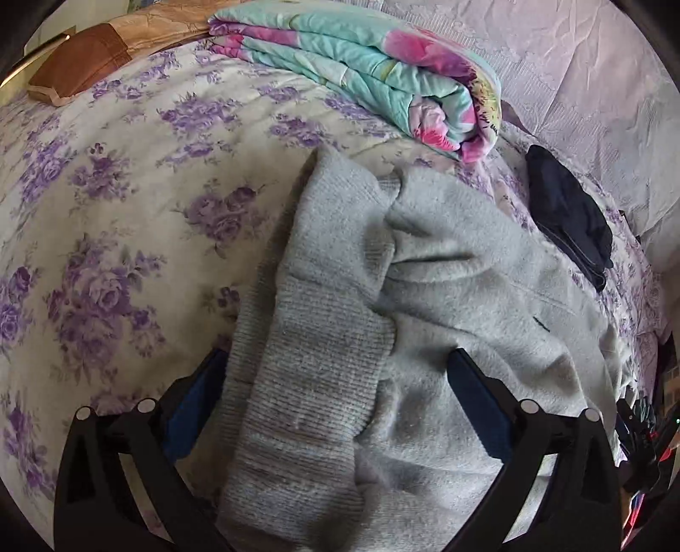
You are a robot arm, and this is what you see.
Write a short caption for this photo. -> A gripper reaches toward a grey garment lying on a floral bed.
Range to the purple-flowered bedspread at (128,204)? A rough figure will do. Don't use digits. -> One hundred thirteen millimetres.
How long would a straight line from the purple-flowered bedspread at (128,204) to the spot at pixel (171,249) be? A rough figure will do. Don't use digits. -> Forty-eight millimetres.
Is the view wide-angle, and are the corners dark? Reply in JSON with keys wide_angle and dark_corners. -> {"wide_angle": true, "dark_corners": true}
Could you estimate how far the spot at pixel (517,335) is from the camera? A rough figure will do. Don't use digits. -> One hundred ten millimetres.
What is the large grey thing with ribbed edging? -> It is a grey knit garment, probably a sweatshirt.
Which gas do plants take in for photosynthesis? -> Carbon dioxide
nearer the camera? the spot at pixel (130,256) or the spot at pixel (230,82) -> The spot at pixel (130,256).
